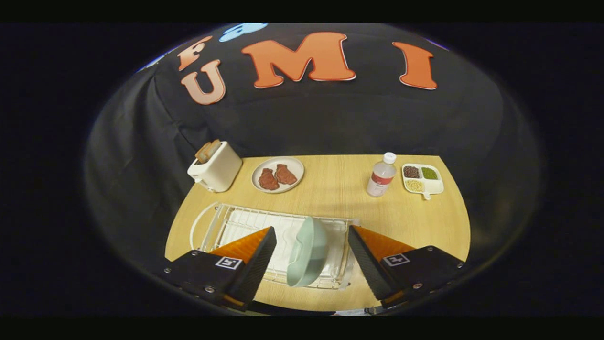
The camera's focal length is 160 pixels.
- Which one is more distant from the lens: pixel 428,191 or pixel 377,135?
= pixel 377,135
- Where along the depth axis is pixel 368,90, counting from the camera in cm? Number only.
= 42.9
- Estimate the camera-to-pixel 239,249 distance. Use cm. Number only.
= 9.7
